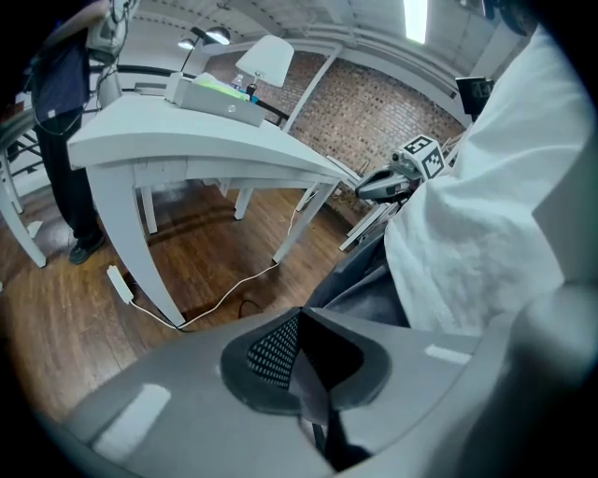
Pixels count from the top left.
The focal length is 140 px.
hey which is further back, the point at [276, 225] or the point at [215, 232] The point at [276, 225]
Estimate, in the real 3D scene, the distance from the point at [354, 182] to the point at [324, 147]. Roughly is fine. 1.1 m
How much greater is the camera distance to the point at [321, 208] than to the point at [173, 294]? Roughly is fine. 1.7 m
